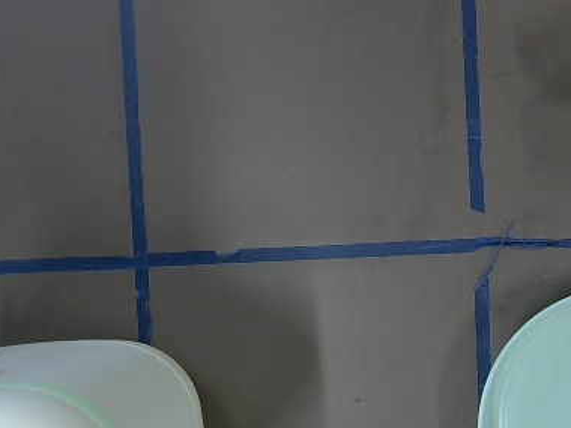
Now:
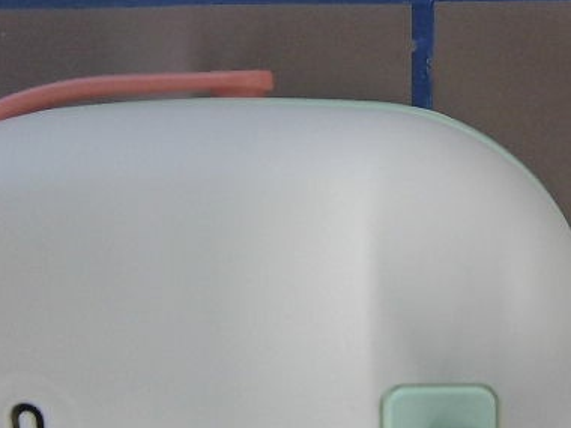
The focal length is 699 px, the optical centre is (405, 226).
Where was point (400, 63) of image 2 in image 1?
[129, 305]
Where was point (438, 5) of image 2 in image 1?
[150, 269]
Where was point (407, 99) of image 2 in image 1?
[134, 330]
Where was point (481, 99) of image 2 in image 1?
[182, 325]
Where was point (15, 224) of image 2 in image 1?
out of view
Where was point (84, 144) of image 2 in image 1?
out of view
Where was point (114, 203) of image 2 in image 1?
out of view
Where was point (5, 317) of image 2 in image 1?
out of view
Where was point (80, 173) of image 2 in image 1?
out of view
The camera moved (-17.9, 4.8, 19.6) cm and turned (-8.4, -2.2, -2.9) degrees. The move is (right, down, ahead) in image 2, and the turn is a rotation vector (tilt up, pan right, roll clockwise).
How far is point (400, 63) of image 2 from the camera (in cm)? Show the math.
In image 1: (129, 305)
Lens distortion: small
Corrected for the turn = (129, 305) rotated by (8.4, 2.2, 2.9) degrees = (160, 189)
Disparity in x = 160 - 400 = -240 px
Pixels from centre = 160 - 405 = -245 px
Depth = (focal length * move right - pixels from centre * move ahead) / disparity = (699 * (-17.9) - (-245) * 19.6) / (-240) = (-12512.1 - (-4802)) / (-240) = -7710.1 / (-240) = 32.1 cm
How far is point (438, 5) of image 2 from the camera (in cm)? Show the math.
In image 1: (150, 269)
Lens distortion: small
Corrected for the turn = (150, 269) rotated by (8.4, 2.2, 2.9) degrees = (180, 154)
Disparity in x = 180 - 438 = -258 px
Pixels from centre = 180 - 405 = -225 px
Depth = (focal length * move right - pixels from centre * move ahead) / disparity = (699 * (-17.9) - (-225) * 19.6) / (-258) = (-12512.1 - (-4410)) / (-258) = -8102.1 / (-258) = 31.4 cm
